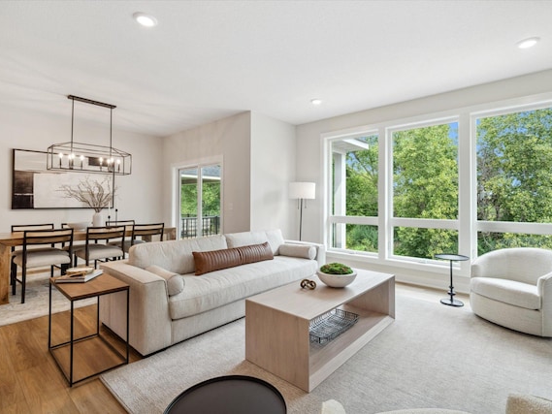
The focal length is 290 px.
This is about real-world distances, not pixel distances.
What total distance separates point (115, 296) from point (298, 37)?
9.18ft

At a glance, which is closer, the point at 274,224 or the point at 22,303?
the point at 22,303

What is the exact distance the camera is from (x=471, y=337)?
8.08 feet

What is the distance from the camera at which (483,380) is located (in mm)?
1876

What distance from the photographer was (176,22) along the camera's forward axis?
2.45m

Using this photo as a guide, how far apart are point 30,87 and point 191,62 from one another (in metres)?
2.41

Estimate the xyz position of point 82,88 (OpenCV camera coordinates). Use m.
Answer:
(-2.53, -1.56, 3.91)

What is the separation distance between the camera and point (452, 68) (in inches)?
123

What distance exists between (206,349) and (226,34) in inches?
107

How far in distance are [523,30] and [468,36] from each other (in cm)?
44

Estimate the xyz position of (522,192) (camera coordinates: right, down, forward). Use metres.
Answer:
(2.99, -0.18, 3.37)

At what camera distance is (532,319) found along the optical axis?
2.43 meters

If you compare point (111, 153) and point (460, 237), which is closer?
point (460, 237)

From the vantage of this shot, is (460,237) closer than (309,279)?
No

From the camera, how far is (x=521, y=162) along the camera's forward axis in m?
3.38

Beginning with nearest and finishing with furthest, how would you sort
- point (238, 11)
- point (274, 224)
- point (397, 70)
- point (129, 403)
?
point (129, 403)
point (238, 11)
point (397, 70)
point (274, 224)

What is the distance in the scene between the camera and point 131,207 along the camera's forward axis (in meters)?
6.16

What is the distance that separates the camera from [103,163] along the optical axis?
5575 mm

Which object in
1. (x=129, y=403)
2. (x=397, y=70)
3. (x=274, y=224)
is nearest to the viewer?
(x=129, y=403)

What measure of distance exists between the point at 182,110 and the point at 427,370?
466 cm

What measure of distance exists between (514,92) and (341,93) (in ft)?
6.72

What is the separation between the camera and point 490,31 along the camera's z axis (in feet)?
7.98

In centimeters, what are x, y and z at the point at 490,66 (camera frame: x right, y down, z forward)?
(235, -154, 306)
